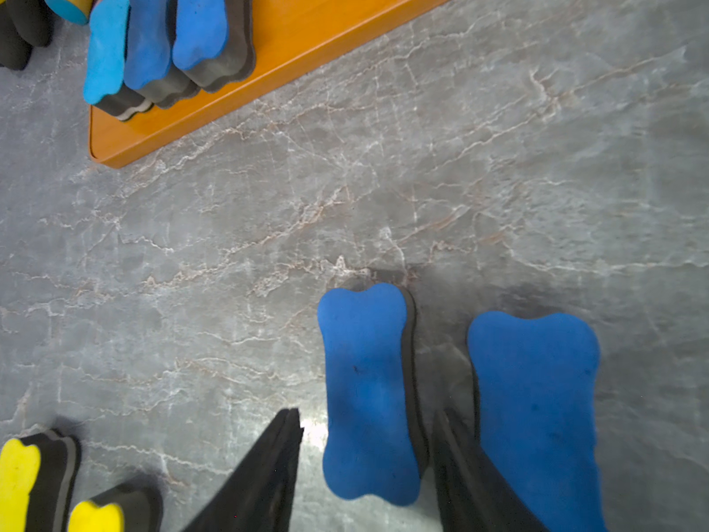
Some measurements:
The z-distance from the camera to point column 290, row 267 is 15 cm.
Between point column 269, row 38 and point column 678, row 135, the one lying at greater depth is point column 269, row 38.
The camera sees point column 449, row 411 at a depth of 10 cm.
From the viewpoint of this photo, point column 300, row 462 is 14 cm away.
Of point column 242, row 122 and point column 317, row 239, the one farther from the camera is point column 242, row 122.
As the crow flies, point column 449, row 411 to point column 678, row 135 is 12 cm.
